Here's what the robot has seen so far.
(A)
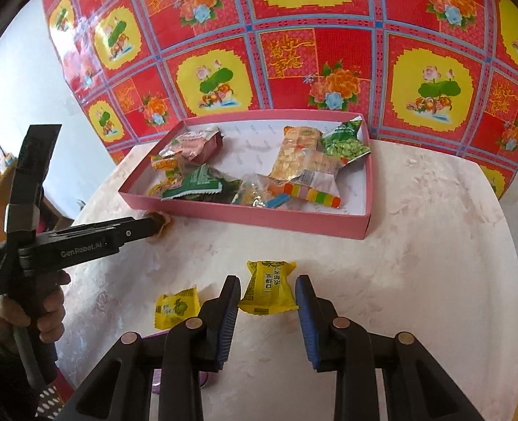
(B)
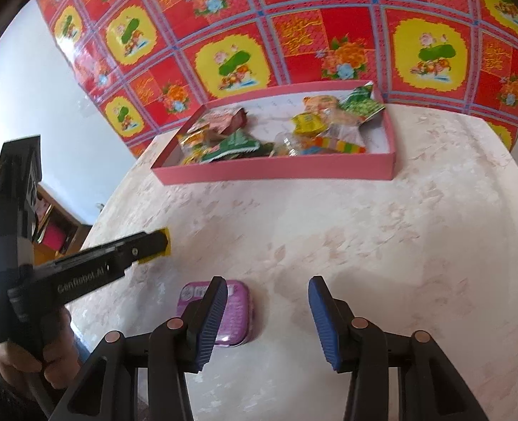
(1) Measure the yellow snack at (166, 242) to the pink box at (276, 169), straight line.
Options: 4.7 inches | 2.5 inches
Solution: 4.7 inches
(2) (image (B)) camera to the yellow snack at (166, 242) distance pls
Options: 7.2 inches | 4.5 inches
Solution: 7.2 inches
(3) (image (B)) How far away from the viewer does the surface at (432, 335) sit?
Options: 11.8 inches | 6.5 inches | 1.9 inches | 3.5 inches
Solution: 3.5 inches
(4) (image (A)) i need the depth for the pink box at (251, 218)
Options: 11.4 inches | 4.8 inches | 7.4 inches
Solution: 7.4 inches
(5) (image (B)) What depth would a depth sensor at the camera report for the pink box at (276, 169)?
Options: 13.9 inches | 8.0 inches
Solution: 8.0 inches
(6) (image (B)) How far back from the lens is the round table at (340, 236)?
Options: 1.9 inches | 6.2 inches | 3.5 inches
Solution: 6.2 inches
